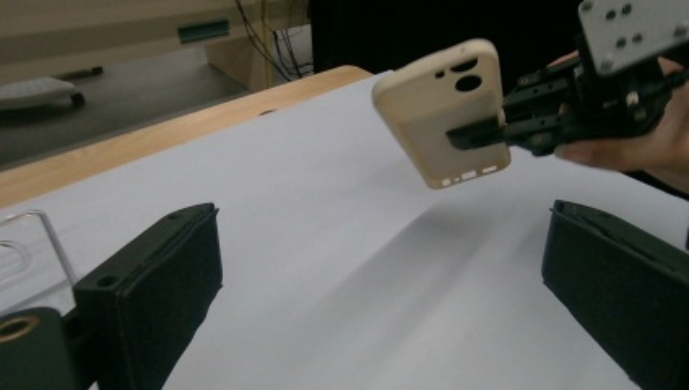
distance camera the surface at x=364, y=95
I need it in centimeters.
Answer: Approximately 57.6cm.
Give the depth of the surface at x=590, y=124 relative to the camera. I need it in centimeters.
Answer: Around 23.7cm.
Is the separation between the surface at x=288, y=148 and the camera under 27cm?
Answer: no
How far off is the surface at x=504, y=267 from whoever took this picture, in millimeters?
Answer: The surface at x=504, y=267 sits about 335mm away.
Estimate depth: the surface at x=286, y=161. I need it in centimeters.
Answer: It's about 42.8cm away.
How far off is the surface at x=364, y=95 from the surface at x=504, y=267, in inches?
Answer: Roughly 14.0in in a straight line.
